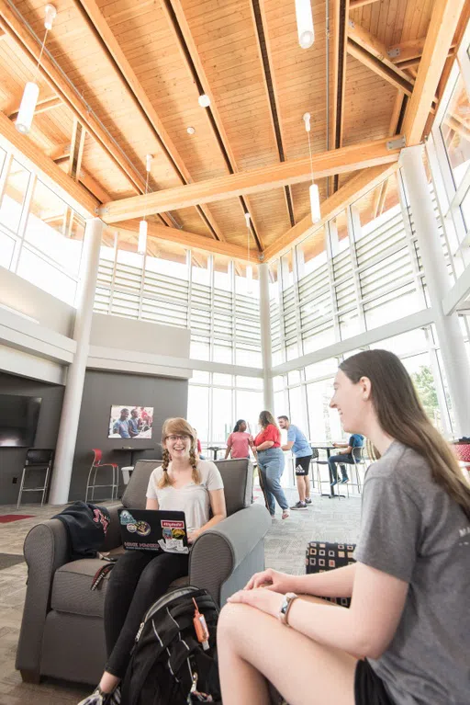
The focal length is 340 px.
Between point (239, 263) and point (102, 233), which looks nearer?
point (102, 233)

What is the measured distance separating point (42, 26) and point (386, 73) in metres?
5.26

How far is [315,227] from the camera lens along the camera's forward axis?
9.27 m

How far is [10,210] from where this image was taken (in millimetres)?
6434

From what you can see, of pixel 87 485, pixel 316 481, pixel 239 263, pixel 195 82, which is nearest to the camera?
pixel 195 82

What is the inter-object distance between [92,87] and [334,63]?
4.02 meters

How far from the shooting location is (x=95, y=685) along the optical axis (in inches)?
58.3

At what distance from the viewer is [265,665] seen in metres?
0.69

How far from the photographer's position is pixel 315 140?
6.96 meters

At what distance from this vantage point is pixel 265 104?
6.21 m

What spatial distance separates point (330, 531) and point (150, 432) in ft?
16.6

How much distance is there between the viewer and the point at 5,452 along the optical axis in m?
6.29

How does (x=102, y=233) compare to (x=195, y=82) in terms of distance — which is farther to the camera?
(x=102, y=233)

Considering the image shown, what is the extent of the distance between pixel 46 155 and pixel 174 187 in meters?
2.63

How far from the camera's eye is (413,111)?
5898 mm

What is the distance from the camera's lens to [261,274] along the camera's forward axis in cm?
1091

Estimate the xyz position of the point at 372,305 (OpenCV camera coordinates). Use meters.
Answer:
(3.07, -1.05, 7.60)

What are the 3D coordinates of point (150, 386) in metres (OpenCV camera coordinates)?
(-2.04, 0.82, 8.19)

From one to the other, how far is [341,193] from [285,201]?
4.54 ft

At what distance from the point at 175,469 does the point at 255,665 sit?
147 centimetres

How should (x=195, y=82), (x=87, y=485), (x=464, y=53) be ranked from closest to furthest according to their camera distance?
(x=464, y=53)
(x=195, y=82)
(x=87, y=485)

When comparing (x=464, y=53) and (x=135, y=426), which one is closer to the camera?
(x=464, y=53)

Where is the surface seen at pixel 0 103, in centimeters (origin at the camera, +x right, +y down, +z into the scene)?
(-410, -435, 595)
